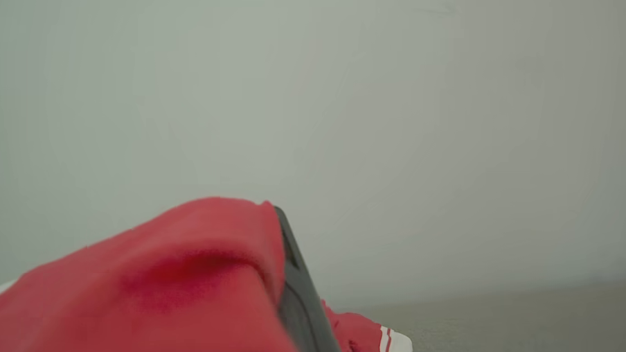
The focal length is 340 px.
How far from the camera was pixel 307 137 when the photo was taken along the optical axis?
617mm

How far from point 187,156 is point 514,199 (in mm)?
653

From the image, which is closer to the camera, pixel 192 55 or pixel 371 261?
pixel 192 55

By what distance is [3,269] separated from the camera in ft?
1.69

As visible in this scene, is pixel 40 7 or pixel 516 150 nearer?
pixel 40 7

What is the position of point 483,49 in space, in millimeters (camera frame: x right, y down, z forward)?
(304, -228, 663)

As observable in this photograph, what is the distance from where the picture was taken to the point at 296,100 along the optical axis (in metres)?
0.60

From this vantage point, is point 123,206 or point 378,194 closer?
point 123,206

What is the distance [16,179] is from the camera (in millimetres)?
503

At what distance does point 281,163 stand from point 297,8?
0.853ft

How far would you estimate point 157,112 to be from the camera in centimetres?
54.8

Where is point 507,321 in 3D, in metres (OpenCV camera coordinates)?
(0.279, 0.211, 0.511)

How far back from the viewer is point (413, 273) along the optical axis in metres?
0.71

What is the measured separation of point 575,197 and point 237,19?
76.9 centimetres

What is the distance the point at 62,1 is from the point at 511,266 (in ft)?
3.22

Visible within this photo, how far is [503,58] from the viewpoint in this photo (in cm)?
67.5

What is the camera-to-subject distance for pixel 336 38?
1.968 ft
